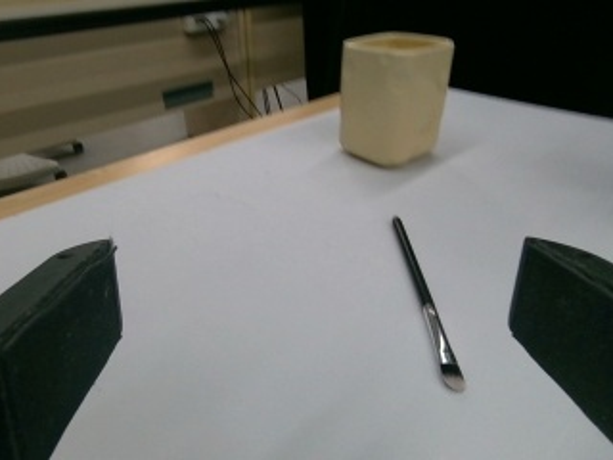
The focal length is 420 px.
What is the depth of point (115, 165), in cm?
49.8
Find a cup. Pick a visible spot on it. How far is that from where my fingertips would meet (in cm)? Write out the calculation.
Where the fingertips would meet: pixel (304, 257), depth ≈ 11.4 cm
Cup: pixel (393, 94), depth ≈ 36.6 cm
Forward = object depth − fingertip depth = 36.6 − 11.4 = 25.2 cm
Right of the fingertips ≈ 10.1 cm
Down from the fingertips ≈ -12.7 cm
Total distance = √(forward² + right² + down²) = √(25.2² + 10.1² + (-12.7)²) = 30.0 cm
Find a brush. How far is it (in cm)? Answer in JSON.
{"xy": [428, 303], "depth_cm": 24.8}
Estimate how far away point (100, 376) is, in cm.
22.0
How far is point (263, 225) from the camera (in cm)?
33.6
